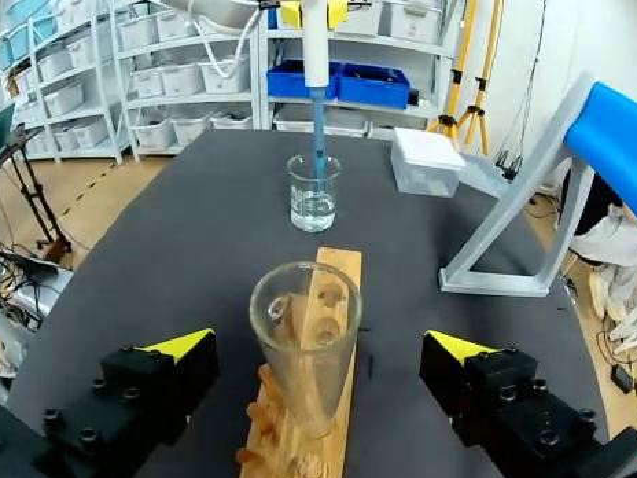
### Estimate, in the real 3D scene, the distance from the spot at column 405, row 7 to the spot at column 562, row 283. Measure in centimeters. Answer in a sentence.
Taking depth into account, the spot at column 405, row 7 and the spot at column 562, row 283 are 154.3 centimeters apart.

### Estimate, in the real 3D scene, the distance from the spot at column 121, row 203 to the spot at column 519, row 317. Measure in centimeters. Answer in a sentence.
Taking depth into account, the spot at column 121, row 203 and the spot at column 519, row 317 are 213.6 centimeters apart.

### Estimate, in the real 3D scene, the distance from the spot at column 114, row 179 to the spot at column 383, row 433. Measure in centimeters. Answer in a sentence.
Taking depth into account, the spot at column 114, row 179 and the spot at column 383, row 433 are 249.1 centimeters apart.

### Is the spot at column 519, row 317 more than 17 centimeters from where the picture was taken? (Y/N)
Y.

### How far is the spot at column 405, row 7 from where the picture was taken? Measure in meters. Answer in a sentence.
The depth of the spot at column 405, row 7 is 1.129 meters.

